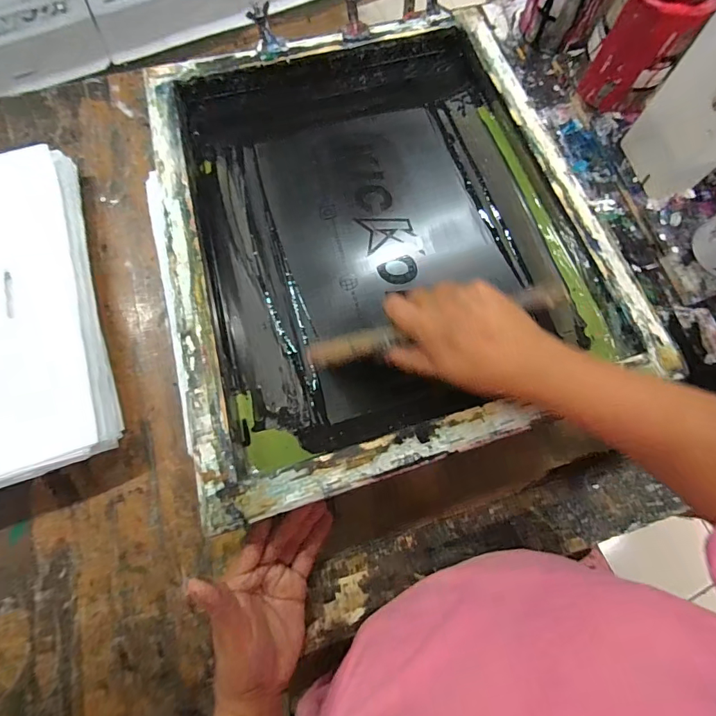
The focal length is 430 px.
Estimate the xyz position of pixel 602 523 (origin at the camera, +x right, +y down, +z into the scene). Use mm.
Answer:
(256, 169, 440)

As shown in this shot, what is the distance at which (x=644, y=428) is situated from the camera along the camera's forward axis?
30.1 centimetres

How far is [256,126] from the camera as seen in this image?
549mm

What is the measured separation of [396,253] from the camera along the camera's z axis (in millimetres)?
490

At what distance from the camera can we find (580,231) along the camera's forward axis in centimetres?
43.3

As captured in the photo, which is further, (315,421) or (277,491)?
(315,421)

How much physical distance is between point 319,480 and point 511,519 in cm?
21.3

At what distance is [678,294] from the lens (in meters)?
0.471

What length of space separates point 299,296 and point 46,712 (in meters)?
0.431

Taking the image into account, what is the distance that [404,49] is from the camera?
55.0 centimetres

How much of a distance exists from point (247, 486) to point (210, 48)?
112.6 centimetres

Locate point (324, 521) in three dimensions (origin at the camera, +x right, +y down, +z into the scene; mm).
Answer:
(-27, 151, 434)

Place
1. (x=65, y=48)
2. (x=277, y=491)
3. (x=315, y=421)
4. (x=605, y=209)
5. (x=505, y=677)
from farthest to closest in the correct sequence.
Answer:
(x=65, y=48) → (x=605, y=209) → (x=315, y=421) → (x=277, y=491) → (x=505, y=677)

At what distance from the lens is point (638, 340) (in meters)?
0.396

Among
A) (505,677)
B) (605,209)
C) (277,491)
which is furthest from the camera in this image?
(605,209)

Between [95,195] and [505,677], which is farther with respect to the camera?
[95,195]

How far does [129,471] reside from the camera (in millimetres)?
487

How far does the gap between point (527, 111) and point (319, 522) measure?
52.6 cm

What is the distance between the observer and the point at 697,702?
184 millimetres

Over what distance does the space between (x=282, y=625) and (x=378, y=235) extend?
1.309 ft

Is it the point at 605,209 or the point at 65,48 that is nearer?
the point at 605,209

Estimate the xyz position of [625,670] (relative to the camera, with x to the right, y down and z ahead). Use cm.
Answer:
(13.0, 14.8, 21.0)

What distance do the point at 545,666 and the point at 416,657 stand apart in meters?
0.100
